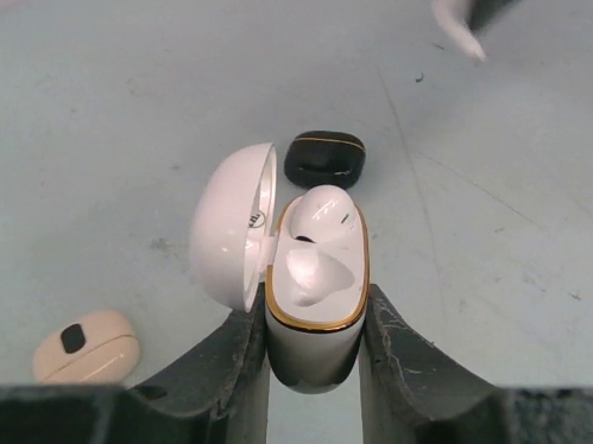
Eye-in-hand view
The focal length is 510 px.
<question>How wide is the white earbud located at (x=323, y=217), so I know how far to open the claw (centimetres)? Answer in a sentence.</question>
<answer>The white earbud located at (x=323, y=217) is approximately 1.6 cm in width.</answer>
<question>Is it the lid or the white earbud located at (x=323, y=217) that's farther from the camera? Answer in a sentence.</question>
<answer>Between the white earbud located at (x=323, y=217) and the lid, the one that lies farther from the camera is the white earbud.</answer>
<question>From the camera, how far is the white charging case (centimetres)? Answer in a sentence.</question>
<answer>The distance from the camera to the white charging case is 11.2 cm.</answer>
